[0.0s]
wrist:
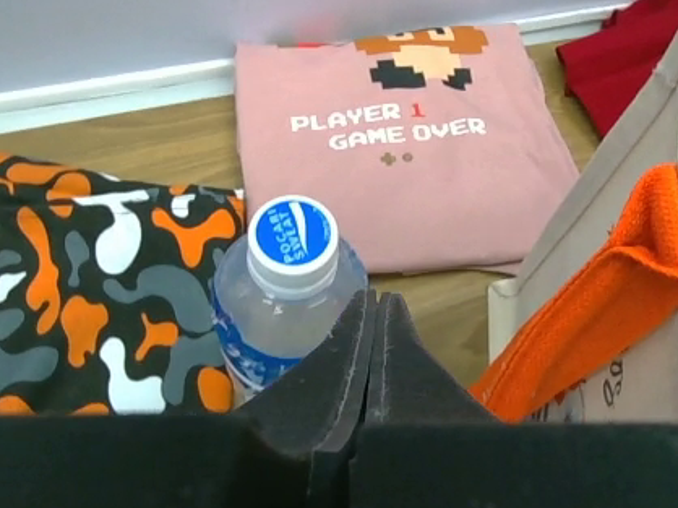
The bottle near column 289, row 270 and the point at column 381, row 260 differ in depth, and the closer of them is the bottle near column 289, row 270.
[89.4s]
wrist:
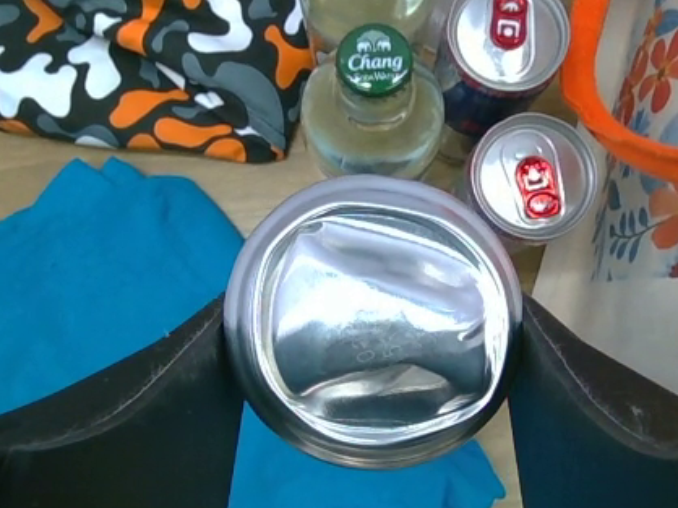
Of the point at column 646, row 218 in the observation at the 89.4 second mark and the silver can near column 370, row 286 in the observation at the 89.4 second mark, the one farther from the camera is the point at column 646, row 218 in the observation at the 89.4 second mark.
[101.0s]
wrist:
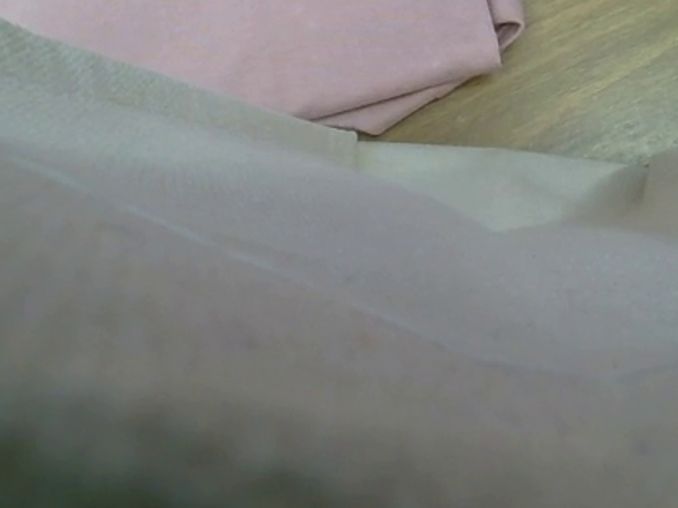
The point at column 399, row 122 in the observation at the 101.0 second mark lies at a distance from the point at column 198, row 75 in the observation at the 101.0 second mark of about 0.084 m.
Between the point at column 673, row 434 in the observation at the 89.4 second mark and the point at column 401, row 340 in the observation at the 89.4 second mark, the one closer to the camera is the point at column 673, row 434 in the observation at the 89.4 second mark.
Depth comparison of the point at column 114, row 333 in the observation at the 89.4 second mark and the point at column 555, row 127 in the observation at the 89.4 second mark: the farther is the point at column 114, row 333 in the observation at the 89.4 second mark.
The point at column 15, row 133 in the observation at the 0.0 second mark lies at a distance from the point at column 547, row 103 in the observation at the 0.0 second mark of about 0.404 m.
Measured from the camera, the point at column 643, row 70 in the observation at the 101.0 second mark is 0.245 m away.
